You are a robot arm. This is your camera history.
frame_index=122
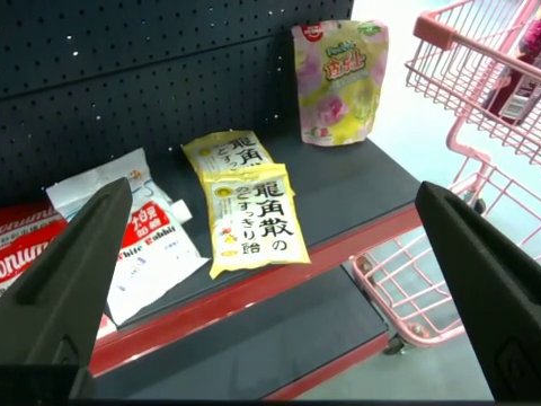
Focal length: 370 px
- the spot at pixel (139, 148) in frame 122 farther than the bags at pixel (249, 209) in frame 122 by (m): 0.084
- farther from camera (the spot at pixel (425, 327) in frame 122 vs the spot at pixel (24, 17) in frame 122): spot at pixel (425, 327) in frame 122
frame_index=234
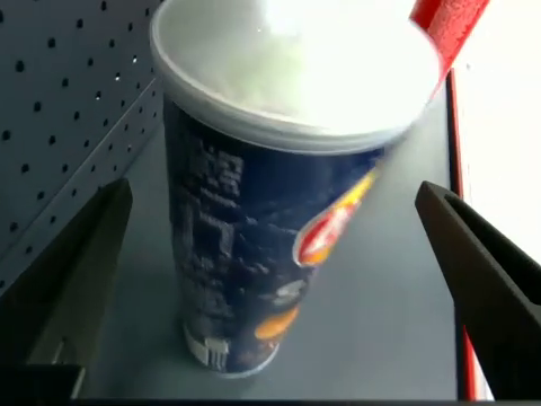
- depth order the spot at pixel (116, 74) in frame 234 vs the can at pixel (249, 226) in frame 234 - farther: spot at pixel (116, 74) in frame 234
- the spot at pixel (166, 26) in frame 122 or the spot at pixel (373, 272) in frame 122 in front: spot at pixel (166, 26) in frame 122
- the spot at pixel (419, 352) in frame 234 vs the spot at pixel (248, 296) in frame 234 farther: spot at pixel (419, 352) in frame 234
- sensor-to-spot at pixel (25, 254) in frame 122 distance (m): 0.442
